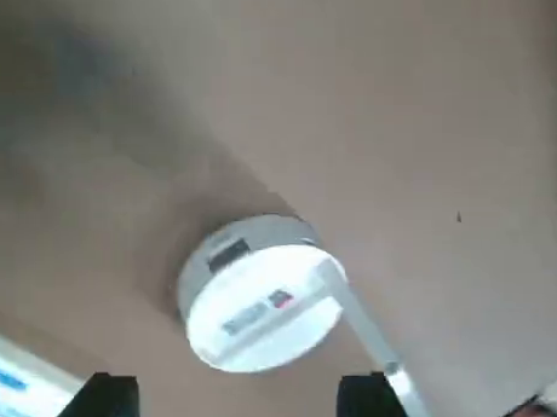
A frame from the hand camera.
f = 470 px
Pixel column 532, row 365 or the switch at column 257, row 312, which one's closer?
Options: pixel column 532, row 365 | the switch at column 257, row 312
the switch at column 257, row 312
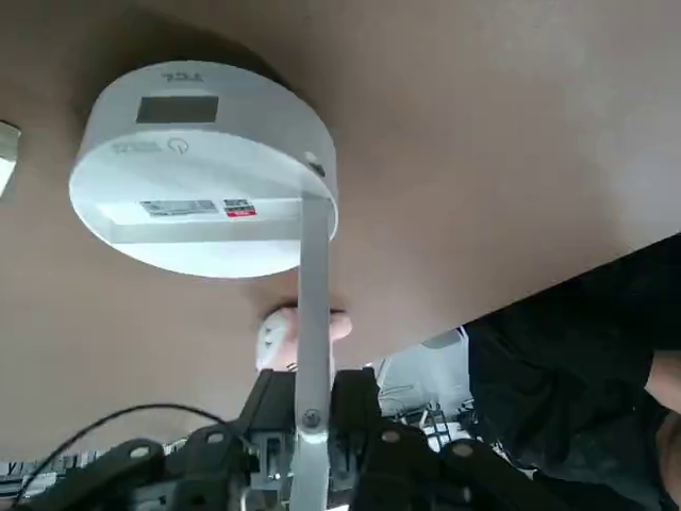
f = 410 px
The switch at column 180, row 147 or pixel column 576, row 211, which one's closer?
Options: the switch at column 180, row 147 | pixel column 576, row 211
the switch at column 180, row 147
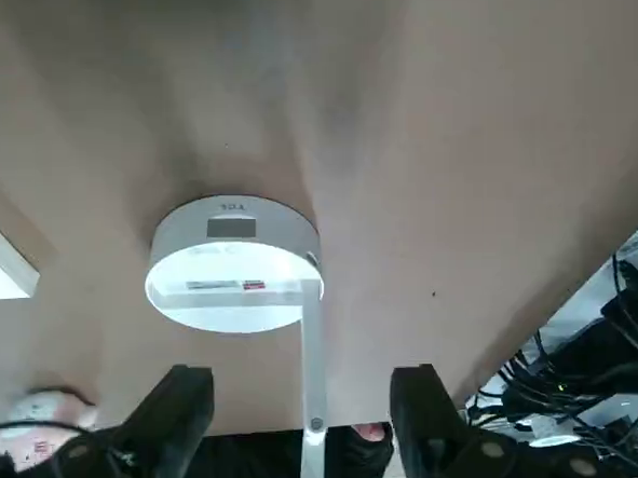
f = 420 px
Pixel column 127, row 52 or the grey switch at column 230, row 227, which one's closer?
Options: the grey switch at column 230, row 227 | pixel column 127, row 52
pixel column 127, row 52
